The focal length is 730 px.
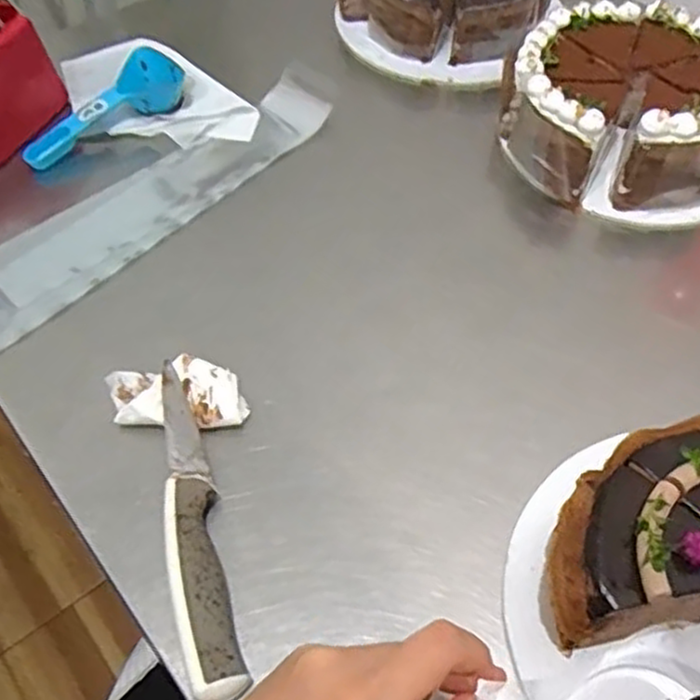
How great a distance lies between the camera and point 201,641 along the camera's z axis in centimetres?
33.7

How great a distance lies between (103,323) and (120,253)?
0.195 feet

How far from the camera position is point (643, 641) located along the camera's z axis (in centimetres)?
35.3

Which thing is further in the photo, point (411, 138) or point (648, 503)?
point (411, 138)

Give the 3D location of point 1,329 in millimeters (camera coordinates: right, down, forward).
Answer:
(-221, -13, 475)

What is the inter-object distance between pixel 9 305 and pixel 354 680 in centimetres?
34.9

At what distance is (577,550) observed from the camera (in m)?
0.335

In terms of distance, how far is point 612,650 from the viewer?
350mm

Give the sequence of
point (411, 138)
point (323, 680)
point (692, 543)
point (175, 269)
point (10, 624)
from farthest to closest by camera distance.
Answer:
point (10, 624) → point (411, 138) → point (175, 269) → point (692, 543) → point (323, 680)

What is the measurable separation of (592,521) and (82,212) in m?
0.408

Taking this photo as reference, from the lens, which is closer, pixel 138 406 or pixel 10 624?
pixel 138 406

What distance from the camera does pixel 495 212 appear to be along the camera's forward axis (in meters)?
0.568

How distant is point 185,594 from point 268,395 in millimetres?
133

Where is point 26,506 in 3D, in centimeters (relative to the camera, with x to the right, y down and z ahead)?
(-51.0, 24.6, 117.3)

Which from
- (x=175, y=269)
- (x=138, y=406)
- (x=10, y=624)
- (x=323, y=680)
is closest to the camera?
(x=323, y=680)

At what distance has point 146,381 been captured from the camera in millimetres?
439

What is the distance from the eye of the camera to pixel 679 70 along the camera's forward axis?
0.545 metres

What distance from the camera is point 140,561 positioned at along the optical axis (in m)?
0.381

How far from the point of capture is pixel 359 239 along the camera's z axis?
51.0 centimetres

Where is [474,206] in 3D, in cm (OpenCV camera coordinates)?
(9.6, -11.1, 56.5)

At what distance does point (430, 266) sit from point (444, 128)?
195mm

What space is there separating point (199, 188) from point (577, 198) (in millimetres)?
280

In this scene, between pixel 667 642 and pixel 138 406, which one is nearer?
pixel 667 642
